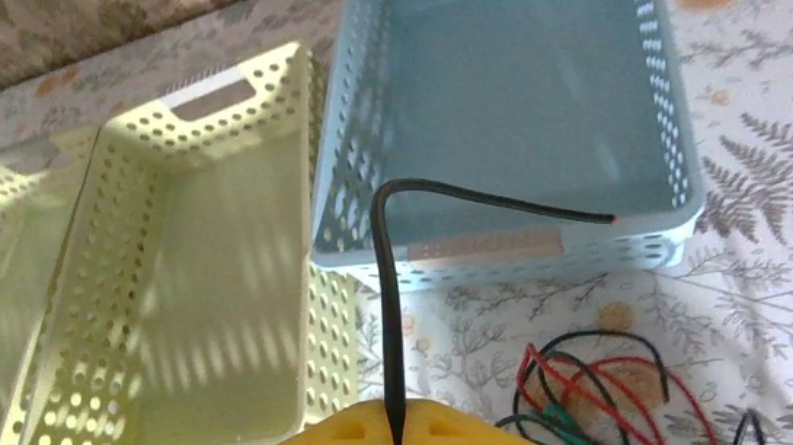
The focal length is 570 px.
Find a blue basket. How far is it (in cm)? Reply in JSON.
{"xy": [505, 66], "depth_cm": 43.5}
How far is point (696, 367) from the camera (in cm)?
29.7
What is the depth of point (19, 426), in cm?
37.2
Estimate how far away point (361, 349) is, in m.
0.381
